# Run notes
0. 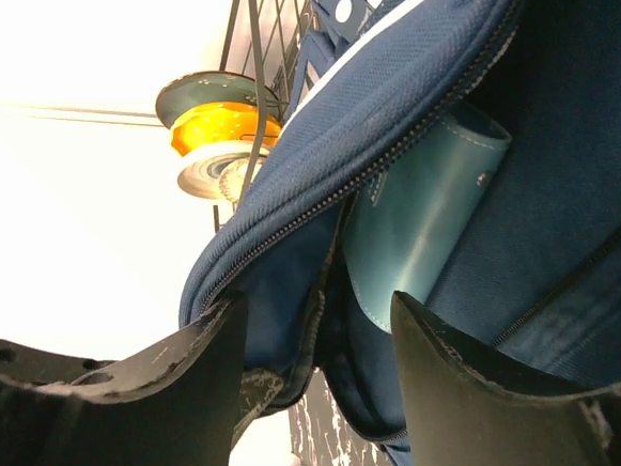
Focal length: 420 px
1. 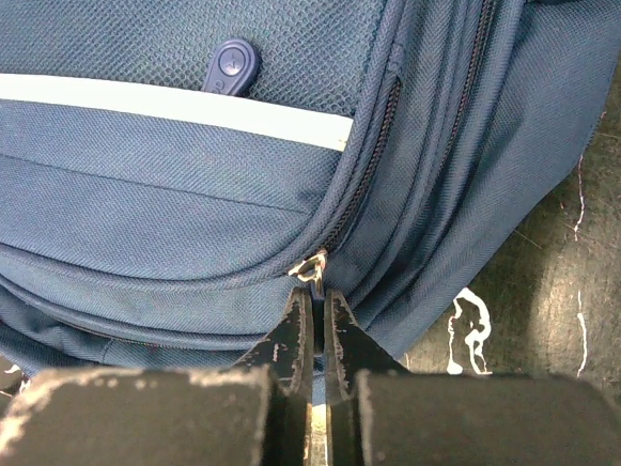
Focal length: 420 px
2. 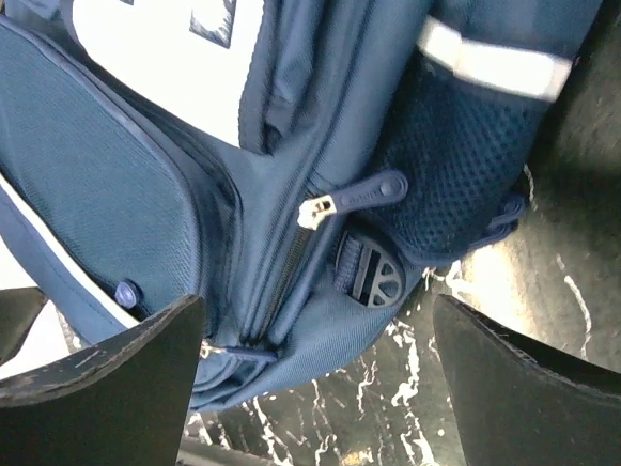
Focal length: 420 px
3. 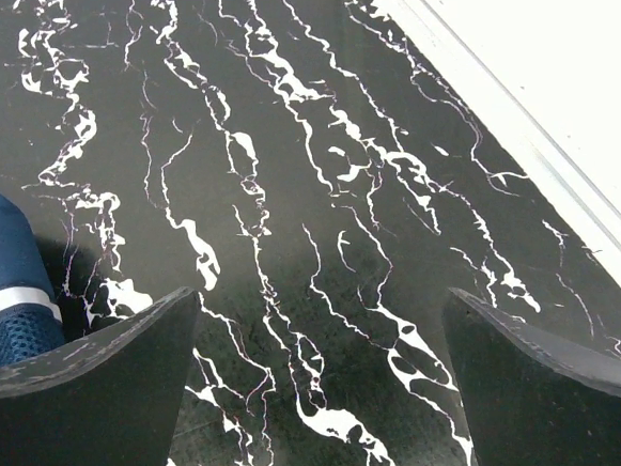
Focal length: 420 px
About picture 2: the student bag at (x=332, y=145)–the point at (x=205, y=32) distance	6.4 centimeters
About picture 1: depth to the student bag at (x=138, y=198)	13.7 centimeters
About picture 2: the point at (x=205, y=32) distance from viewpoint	15.9 centimeters
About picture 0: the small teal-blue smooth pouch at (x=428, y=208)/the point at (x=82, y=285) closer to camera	the small teal-blue smooth pouch at (x=428, y=208)
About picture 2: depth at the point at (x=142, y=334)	10.6 centimeters
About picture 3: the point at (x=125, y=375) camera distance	9.3 centimeters
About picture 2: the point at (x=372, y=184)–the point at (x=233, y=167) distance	6.5 centimeters
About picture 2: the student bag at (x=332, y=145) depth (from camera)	14.9 centimeters
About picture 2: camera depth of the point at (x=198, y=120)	17.3 centimeters
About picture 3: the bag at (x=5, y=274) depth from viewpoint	21.0 centimeters
